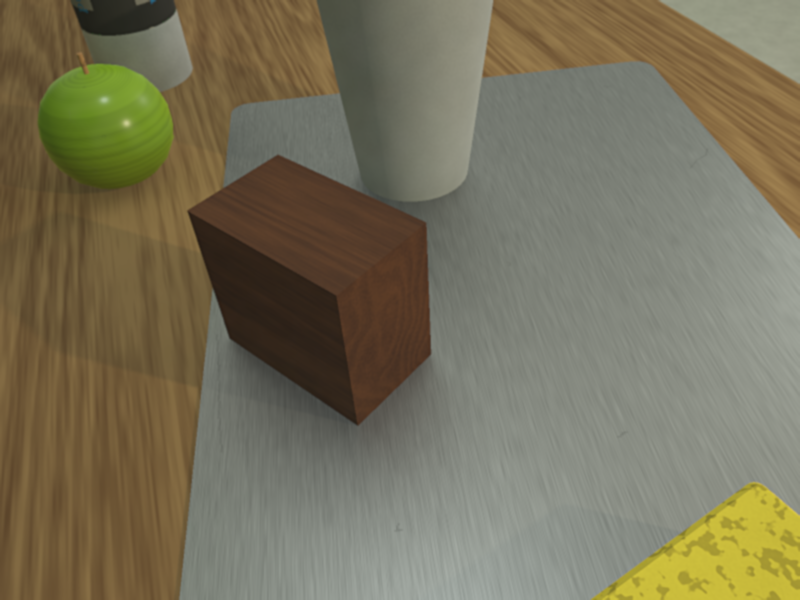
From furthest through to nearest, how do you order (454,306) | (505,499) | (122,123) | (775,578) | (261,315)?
(122,123), (454,306), (261,315), (505,499), (775,578)

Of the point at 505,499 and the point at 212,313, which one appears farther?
the point at 212,313

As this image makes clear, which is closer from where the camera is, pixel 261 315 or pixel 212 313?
pixel 261 315

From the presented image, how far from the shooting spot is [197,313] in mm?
305

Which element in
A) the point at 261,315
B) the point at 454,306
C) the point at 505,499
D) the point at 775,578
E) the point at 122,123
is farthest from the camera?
the point at 122,123

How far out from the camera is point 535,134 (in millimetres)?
391

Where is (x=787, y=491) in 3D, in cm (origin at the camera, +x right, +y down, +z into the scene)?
(12.6, 6.2, 22.8)

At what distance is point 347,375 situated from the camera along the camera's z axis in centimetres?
23.7

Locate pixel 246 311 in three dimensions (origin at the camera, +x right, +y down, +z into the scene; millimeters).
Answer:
(-57, 4, 262)

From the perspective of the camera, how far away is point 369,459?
0.246 meters

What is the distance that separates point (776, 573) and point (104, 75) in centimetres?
34.3

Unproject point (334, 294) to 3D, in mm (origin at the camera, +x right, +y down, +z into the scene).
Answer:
(-20, -2, 210)

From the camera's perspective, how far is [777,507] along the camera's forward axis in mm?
185

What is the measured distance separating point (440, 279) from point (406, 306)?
0.218ft

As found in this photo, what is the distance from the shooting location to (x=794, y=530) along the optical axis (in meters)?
0.181

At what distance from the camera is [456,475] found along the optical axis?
239 mm

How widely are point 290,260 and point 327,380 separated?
1.98 inches

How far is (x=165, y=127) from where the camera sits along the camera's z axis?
0.361 meters

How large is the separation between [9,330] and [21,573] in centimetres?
11.9

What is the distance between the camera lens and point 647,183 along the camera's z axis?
0.353 m

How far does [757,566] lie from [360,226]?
0.488 feet

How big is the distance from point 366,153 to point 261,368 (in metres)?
0.122

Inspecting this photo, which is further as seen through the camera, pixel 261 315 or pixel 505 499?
pixel 261 315
